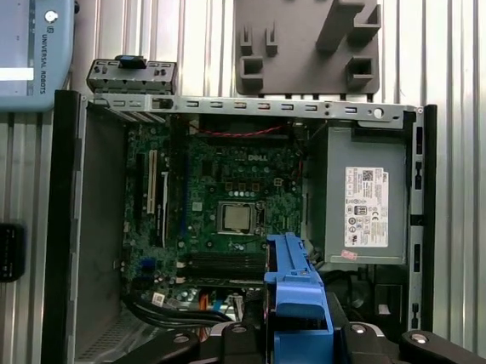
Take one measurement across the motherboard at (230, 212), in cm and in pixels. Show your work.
Actual span: about 24.2 cm
Edge pixels: (125, 208), (302, 215)
Span in the image = sqrt((302 - 125)^2 + (215 - 208)^2) = 177 px
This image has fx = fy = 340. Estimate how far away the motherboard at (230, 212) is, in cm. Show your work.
Depth = focal length * actual span / span in the image = 340 * 24.2 / 177 = 46.5 cm
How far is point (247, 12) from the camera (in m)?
0.482
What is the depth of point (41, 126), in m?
0.478
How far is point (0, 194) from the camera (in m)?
0.472
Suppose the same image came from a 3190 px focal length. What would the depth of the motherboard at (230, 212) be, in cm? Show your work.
Depth = focal length * actual span / span in the image = 3190 * 24.2 / 177 = 436.1 cm
